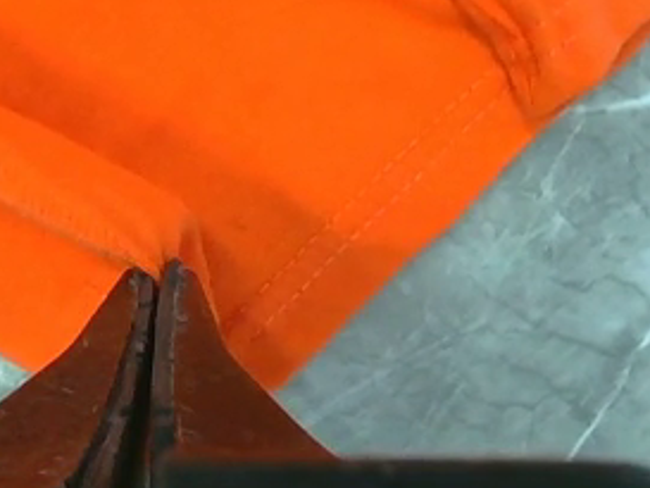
**Question:** is the spot at (255, 434) more distant from the lens than the spot at (498, 453)
**Answer:** No.

**Question:** What distance separates the spot at (72, 432) from the camera in millimeters?
**Answer:** 83

**Question:** Quick one: depth of the spot at (536, 382) in millimeters?
**Answer:** 236

